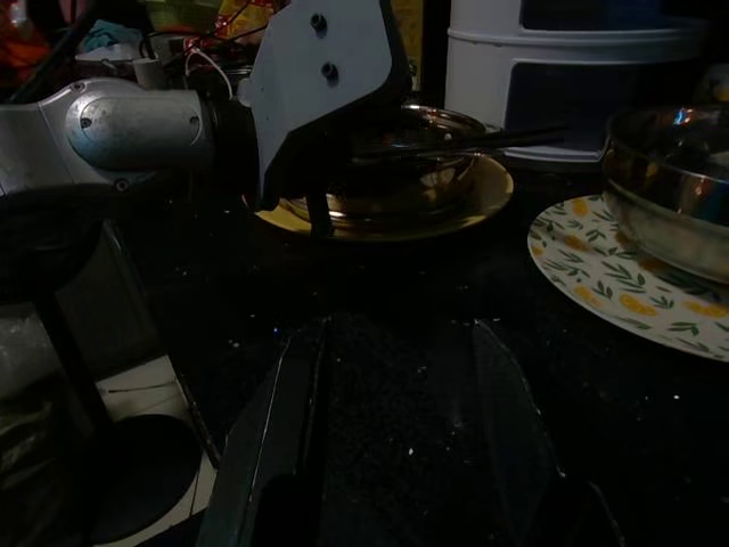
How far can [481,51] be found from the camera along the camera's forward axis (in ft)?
1.41

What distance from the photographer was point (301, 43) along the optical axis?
0.17 meters

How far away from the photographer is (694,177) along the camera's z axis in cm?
22.0

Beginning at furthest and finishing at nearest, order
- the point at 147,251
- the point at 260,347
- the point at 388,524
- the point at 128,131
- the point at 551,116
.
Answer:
1. the point at 551,116
2. the point at 147,251
3. the point at 260,347
4. the point at 128,131
5. the point at 388,524

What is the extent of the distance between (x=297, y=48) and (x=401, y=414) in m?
0.15

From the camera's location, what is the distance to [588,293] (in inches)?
9.86

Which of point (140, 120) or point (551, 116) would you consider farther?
point (551, 116)

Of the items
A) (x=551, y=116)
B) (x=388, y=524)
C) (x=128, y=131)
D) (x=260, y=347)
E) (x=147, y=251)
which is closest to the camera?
(x=388, y=524)

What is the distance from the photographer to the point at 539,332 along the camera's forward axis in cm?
23.4

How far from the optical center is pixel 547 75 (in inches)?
15.78

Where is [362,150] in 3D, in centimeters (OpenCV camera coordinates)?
(-0.1, -6.5, 27.0)

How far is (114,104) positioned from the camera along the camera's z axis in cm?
19.3

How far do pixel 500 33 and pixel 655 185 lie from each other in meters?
0.24

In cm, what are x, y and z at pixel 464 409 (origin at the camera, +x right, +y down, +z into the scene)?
(4.3, 6.4, 19.5)

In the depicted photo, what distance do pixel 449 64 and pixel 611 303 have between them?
34.3 cm

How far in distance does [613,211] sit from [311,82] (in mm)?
207

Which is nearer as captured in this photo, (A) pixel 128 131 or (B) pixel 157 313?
(A) pixel 128 131

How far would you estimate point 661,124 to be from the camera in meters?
0.30

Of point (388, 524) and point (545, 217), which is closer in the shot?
point (388, 524)

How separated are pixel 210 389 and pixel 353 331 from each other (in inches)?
2.99

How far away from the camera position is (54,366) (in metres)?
0.87

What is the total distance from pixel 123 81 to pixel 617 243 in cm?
30.2

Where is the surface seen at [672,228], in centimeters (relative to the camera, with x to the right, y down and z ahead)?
(16.0, -1.7, 23.5)
